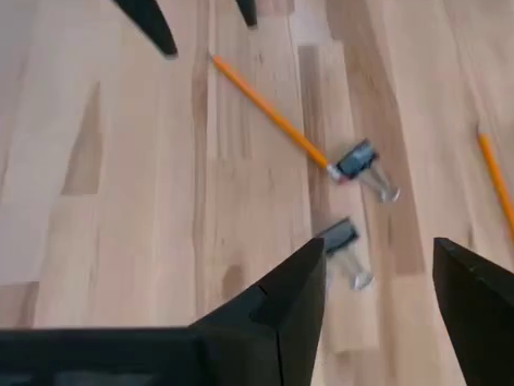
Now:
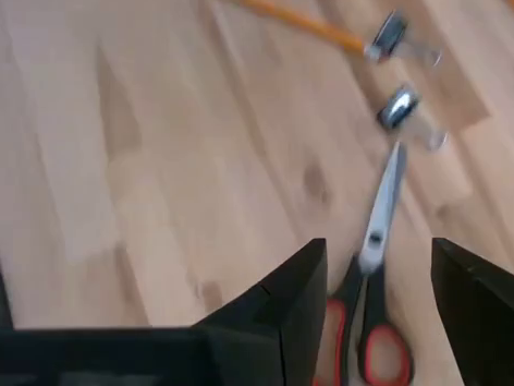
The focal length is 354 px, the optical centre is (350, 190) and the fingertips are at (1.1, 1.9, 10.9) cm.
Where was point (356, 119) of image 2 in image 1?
[295, 232]
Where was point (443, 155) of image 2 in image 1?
[364, 300]
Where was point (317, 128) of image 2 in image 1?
[256, 228]
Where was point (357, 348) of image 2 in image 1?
out of view
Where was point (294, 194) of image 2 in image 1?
[210, 285]
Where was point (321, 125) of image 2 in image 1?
[261, 227]
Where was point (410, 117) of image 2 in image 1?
[346, 247]
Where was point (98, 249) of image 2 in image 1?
[15, 278]
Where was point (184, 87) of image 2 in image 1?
[154, 150]
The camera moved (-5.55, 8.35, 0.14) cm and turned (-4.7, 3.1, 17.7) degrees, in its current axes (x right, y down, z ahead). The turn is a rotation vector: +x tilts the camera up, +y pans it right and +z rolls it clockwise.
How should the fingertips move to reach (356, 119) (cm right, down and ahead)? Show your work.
In image 1: (295, 232)
Lens distortion: small
With the camera's turn undone = (295, 232) rotated by (4.7, -3.1, -17.7) degrees = (287, 221)
Disparity in y = 221 − 119 = 102 px
Pixels from centre = 221 − 190 = 31 px
Depth = (focal length × move down − pixels from centre × move ahead) / disparity = (354 × 8.35 − 31 × 0.14) / 102 = (2955.9 − 4.34) / 102 = 2951.56 / 102 = 28.9 cm
Right of the camera = (x − centre x) × depth / focal length = (356 − 350) × 28.9 / 354 = 0.5 cm
Down from the camera = (y − centre y) × depth / focal length = (119 − 190) × 28.9 / 354 = -5.8 cm
From the fingertips = (right, down, depth) − fingertips = (0.5, -5.8, 28.9) − (1.1, 1.9, 10.9) = (-0.6, -7.7, 18.0) cm
Between the fingers? no
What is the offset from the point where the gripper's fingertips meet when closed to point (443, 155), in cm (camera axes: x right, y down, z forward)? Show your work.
In image 1: (364, 300)
Lens distortion: small
With the camera's turn undone = (364, 300) rotated by (4.7, -3.1, -17.7) degrees = (373, 263)
Disparity in y = 263 − 155 = 108 px
Pixels from centre = 263 − 190 = 73 px
Depth = (focal length × move down − pixels from centre × move ahead) / disparity = (354 × 8.35 − 73 × 0.14) / 108 = (2955.9 − 10.22) / 108 = 2945.68 / 108 = 27.3 cm
Right of the camera = (x − centre x) × depth / focal length = (443 − 350) × 27.3 / 354 = 7.2 cm
Down from the camera = (y − centre y) × depth / focal length = (155 − 190) × 27.3 / 354 = -2.7 cm
From the fingertips = (right, down, depth) − fingertips = (7.2, -2.7, 27.3) − (1.1, 1.9, 10.9) = (6.1, -4.6, 16.4) cm
Between the fingers? no
